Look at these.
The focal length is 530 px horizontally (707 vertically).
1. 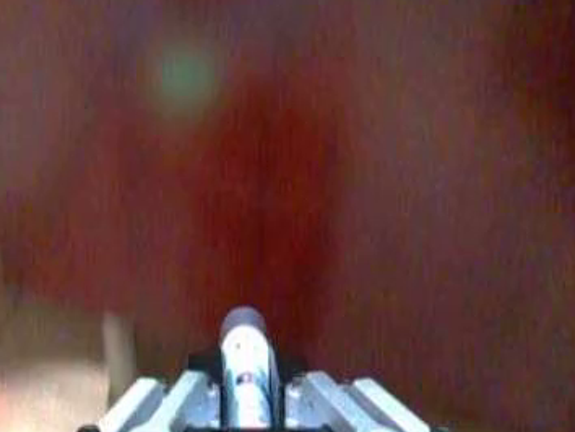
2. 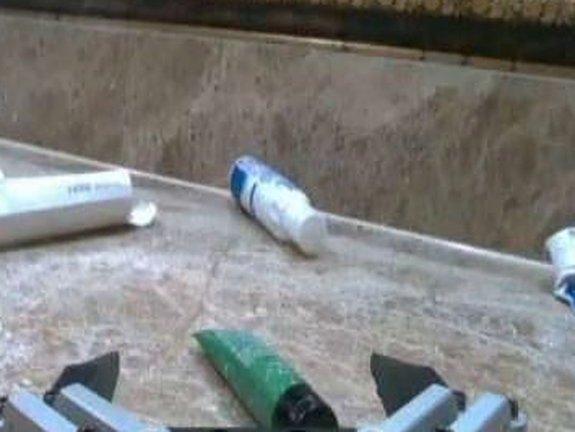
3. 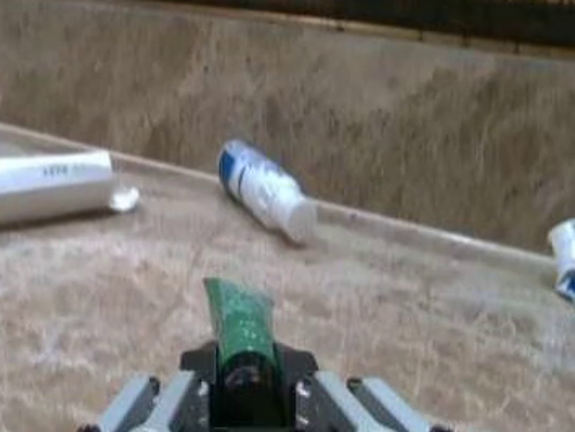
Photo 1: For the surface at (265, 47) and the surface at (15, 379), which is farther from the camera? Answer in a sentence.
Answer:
For the surface at (265, 47) versus the surface at (15, 379), the deeper object is the surface at (15, 379).
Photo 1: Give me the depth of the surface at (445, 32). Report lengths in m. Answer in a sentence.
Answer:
The surface at (445, 32) has a depth from the camera of 0.371 m.
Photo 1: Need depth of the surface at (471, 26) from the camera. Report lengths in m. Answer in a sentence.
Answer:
The surface at (471, 26) appears at a camera distance of 0.366 m.
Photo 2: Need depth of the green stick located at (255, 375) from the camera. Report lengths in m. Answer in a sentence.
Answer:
The image puts the green stick located at (255, 375) at a depth of 0.248 m.
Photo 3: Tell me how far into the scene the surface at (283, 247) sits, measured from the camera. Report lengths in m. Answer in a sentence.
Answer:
In camera coordinates, the surface at (283, 247) has a depth of 0.414 m.
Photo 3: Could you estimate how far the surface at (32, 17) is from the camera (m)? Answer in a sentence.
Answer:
From the lens, the surface at (32, 17) is about 0.586 m away.
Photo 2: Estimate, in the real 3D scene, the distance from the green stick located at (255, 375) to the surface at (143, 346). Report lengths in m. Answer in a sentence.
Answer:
Taking depth into account, the green stick located at (255, 375) and the surface at (143, 346) are 0.080 m apart.
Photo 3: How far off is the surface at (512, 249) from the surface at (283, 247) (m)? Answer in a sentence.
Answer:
The distance separating the surface at (283, 247) and the surface at (512, 249) is roughly 0.206 m.
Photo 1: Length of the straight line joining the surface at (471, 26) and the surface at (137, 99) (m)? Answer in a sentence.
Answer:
The real-world distance between the surface at (471, 26) and the surface at (137, 99) is approximately 0.260 m.
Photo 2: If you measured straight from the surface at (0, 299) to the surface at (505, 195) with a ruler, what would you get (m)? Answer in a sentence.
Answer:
A string stretched from the surface at (0, 299) to the surface at (505, 195) would measure 0.420 m.
